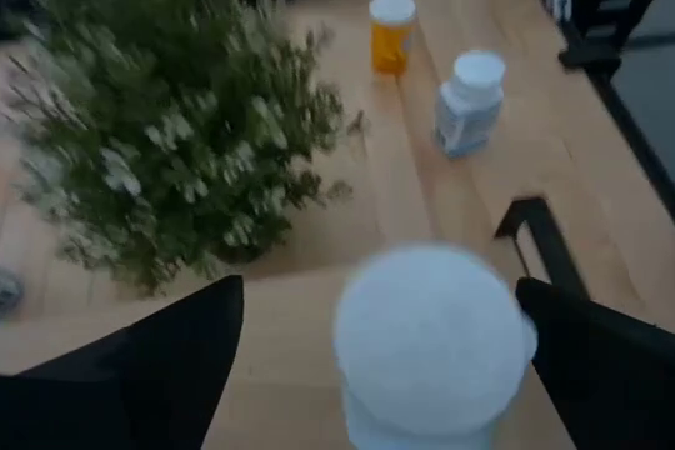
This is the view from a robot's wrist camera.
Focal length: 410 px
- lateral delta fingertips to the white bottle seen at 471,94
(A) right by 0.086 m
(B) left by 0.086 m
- A
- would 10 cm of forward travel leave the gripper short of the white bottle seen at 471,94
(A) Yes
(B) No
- A
